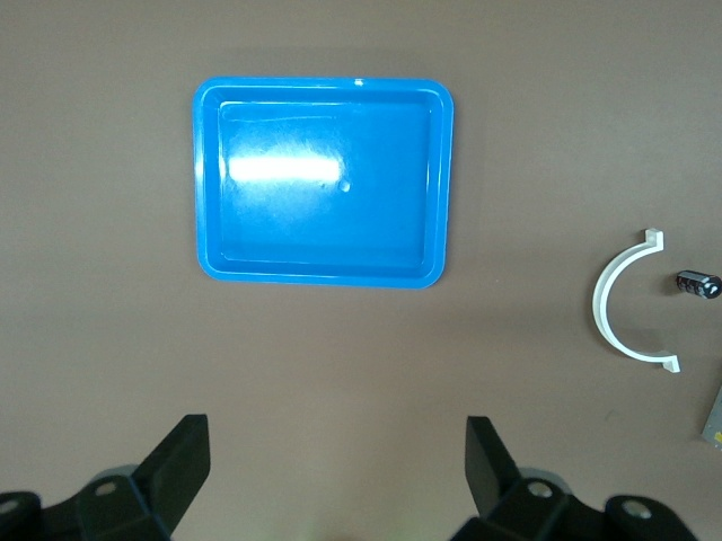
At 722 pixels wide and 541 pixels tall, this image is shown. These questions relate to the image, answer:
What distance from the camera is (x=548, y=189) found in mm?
578

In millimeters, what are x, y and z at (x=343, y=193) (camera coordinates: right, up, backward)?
(-28, 111, -592)

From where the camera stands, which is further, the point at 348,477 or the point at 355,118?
the point at 348,477

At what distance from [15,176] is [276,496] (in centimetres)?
60.5

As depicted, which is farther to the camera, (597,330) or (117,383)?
(117,383)

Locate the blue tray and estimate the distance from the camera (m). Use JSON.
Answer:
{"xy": [211, 182], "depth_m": 0.586}

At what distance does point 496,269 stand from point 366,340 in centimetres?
20.8

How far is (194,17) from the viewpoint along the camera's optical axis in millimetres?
565

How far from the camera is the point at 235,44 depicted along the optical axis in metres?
0.57

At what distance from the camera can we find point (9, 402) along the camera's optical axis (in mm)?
673

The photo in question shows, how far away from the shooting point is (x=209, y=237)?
59.3cm

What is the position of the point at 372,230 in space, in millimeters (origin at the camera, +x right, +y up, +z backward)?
(11, 61, -598)

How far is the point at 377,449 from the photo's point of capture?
2.145 feet

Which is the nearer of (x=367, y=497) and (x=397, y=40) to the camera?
(x=397, y=40)

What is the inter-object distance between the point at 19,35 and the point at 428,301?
65.4 cm

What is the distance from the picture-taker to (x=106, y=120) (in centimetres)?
59.3

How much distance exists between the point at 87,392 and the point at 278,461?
1.018 feet

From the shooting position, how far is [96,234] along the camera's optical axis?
0.62 metres
